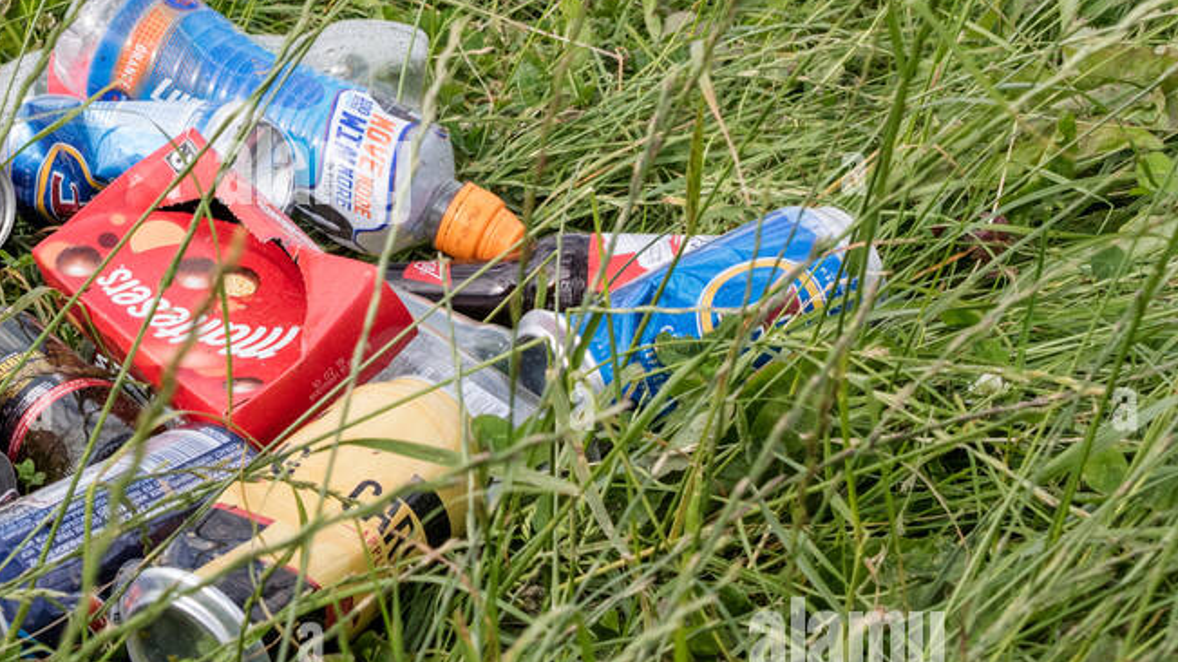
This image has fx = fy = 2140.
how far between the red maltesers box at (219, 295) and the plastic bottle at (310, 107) Approx. 19.2 centimeters.
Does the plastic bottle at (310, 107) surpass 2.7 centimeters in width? Yep.
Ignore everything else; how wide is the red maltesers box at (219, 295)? Approx. 8.5 centimeters.
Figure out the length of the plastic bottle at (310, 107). Approx. 21.8 centimeters.
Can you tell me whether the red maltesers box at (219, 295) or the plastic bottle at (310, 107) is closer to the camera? The red maltesers box.
